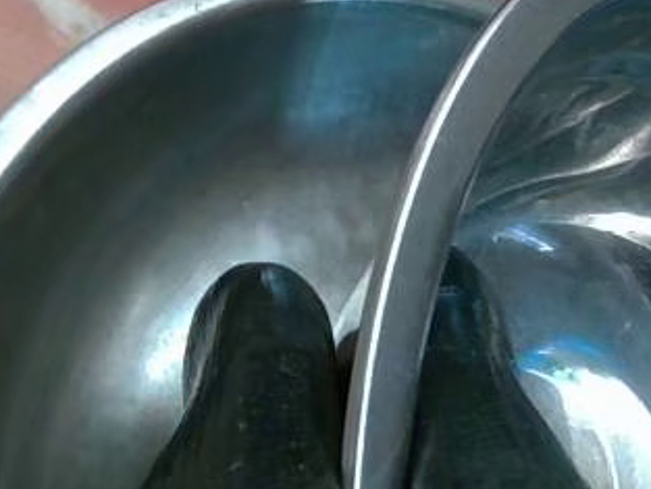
closest to lens, point (564, 356) or point (258, 388): point (258, 388)
point (367, 59) vs point (150, 142) farther: point (367, 59)
point (198, 159) z distance from camera: 0.14 meters
viewer distance to point (117, 119): 0.13 meters
range to point (396, 57): 0.16 meters
